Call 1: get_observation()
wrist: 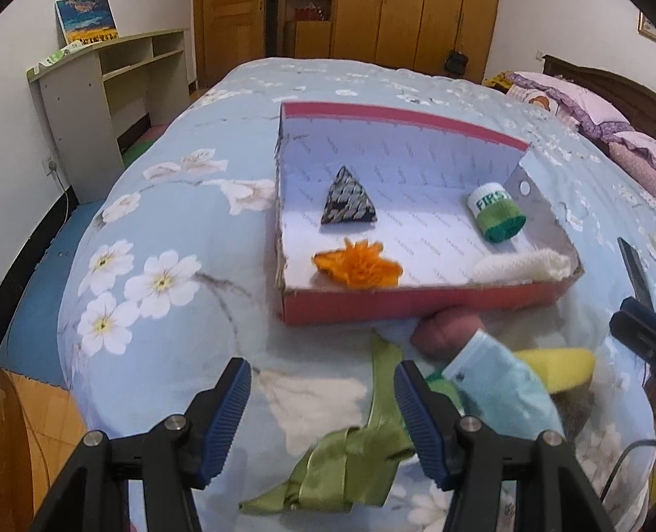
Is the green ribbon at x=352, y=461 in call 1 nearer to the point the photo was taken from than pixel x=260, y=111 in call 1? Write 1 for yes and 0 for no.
1
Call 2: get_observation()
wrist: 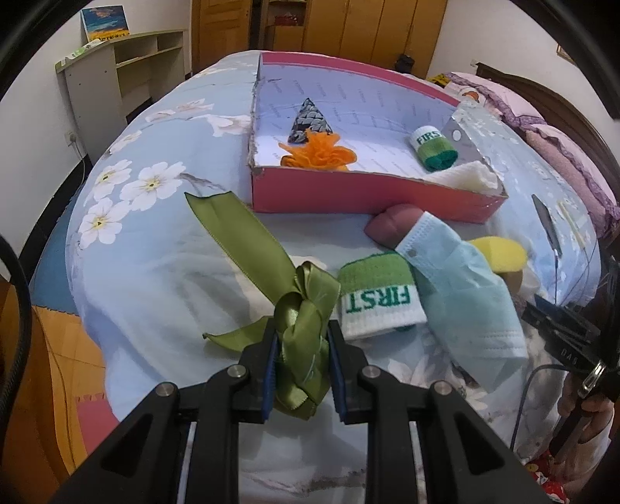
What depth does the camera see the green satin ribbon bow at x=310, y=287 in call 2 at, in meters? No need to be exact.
0.11m
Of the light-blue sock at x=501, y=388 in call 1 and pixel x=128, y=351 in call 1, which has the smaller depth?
the light-blue sock at x=501, y=388 in call 1
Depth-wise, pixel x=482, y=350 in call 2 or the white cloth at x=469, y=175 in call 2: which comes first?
pixel x=482, y=350 in call 2
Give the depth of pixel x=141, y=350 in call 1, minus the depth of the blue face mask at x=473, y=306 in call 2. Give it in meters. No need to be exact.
0.07m
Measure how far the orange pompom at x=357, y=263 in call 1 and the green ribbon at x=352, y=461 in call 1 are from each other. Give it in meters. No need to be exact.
0.11m
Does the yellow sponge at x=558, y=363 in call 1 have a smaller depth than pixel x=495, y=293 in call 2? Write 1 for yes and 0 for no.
0
